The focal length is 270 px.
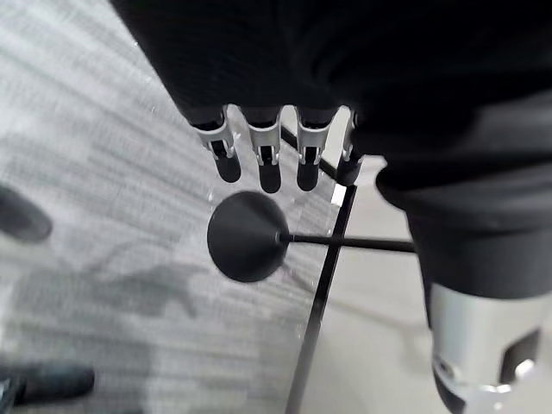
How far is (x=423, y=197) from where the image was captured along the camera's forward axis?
6.3 centimetres

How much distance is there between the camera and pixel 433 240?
0.071m

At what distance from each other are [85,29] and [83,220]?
1.148 ft

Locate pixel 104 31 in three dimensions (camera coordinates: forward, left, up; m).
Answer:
(0.511, 0.335, 0.362)

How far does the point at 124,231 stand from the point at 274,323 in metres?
0.448

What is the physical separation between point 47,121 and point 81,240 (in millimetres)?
210

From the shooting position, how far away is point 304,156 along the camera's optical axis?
164 mm

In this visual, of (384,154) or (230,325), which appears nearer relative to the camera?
(384,154)

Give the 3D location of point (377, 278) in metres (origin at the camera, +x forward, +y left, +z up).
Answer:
(0.727, -0.256, -0.149)

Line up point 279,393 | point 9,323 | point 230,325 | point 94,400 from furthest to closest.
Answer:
point 279,393
point 230,325
point 94,400
point 9,323

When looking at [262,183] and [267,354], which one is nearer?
[262,183]

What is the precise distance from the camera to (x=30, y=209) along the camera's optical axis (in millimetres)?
448

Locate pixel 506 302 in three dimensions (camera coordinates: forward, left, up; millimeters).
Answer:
(67, -56, -20)

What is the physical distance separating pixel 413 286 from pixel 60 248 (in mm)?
722

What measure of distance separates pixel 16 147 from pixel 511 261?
24.65 inches

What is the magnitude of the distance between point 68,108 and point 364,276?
2.479 feet

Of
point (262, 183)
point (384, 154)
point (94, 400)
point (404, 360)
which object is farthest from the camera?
point (404, 360)

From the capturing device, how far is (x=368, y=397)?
2.011 feet

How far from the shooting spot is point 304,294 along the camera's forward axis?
2.714ft

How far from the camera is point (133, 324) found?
21.07 inches

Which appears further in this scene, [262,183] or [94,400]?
[94,400]

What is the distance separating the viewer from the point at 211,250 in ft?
2.067

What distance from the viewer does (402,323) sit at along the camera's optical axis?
62.4cm
